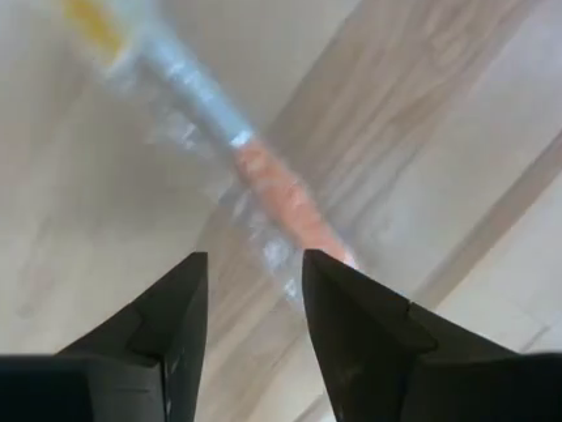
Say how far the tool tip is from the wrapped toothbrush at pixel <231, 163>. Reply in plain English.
The gap from the gripper tips to the wrapped toothbrush at pixel <231, 163> is around 29 millimetres.
